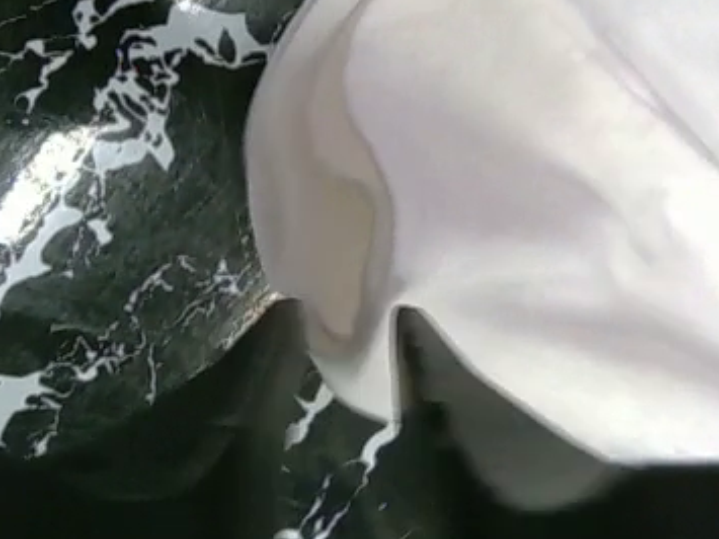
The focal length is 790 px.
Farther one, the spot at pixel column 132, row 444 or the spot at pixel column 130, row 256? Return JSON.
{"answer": "spot at pixel column 130, row 256"}

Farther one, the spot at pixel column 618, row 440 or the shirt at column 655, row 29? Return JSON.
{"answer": "spot at pixel column 618, row 440"}

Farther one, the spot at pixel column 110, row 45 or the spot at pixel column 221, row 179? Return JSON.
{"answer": "spot at pixel column 221, row 179"}

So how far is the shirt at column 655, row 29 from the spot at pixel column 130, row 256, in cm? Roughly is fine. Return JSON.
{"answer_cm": 16}

